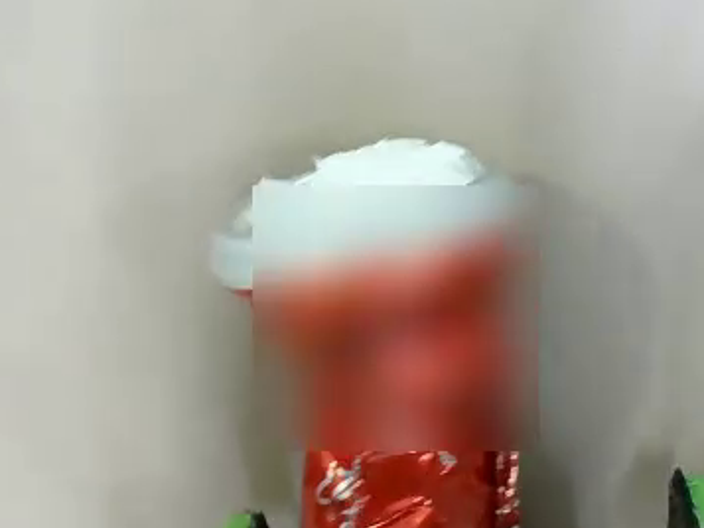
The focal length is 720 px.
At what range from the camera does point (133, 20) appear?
0.128m

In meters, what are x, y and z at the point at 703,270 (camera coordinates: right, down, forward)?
(0.071, 0.001, 0.133)

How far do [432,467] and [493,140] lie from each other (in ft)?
0.200

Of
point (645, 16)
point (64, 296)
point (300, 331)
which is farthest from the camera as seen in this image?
point (64, 296)

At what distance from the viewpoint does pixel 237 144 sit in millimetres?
133

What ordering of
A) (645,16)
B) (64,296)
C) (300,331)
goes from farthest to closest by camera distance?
1. (64,296)
2. (645,16)
3. (300,331)

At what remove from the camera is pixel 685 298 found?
135mm

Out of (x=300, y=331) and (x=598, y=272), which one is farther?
(x=598, y=272)

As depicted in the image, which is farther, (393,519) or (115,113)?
(115,113)

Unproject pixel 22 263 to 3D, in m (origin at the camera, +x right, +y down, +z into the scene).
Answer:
(-0.070, -0.001, 0.142)

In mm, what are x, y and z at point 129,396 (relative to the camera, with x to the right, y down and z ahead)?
(-49, 28, 148)

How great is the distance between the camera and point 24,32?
5.09 inches

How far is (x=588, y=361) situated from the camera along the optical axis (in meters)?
0.140

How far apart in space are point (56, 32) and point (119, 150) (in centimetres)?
2.8

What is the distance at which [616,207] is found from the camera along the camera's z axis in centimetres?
13.1

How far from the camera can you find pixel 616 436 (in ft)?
0.472

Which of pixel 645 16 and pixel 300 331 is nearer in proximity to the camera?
pixel 300 331

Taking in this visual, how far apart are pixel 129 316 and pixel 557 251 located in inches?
3.43

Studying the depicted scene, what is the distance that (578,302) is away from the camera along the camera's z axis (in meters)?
0.137

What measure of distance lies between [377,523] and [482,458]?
0.021m

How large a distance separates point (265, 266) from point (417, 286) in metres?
0.022

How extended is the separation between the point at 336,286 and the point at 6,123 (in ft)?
0.295

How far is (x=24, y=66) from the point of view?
131 millimetres
